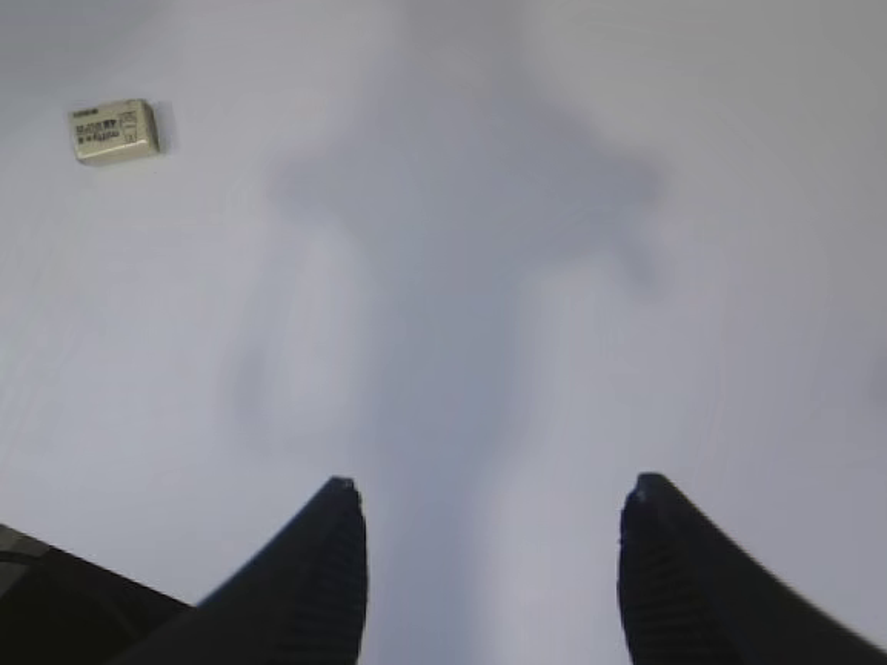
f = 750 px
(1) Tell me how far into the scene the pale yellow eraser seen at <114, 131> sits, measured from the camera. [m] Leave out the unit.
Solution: 0.326
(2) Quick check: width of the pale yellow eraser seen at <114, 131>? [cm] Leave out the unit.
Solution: 3.4
